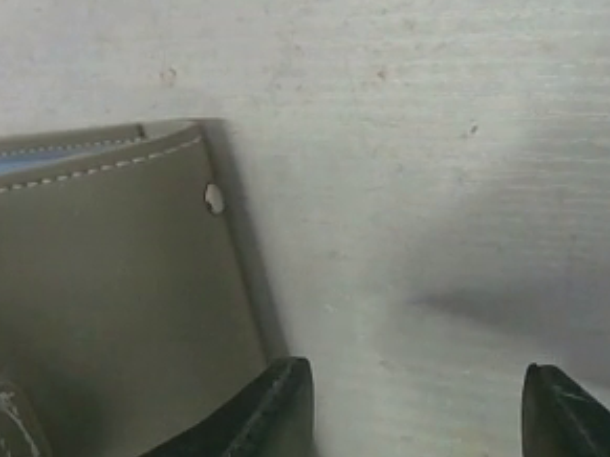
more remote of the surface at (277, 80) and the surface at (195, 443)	the surface at (277, 80)
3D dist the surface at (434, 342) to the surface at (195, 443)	74mm
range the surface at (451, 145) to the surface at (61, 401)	99mm
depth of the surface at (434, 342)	164mm
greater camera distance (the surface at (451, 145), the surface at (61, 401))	the surface at (61, 401)
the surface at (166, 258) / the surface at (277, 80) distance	42mm
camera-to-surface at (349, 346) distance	177mm
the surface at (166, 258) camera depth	171mm
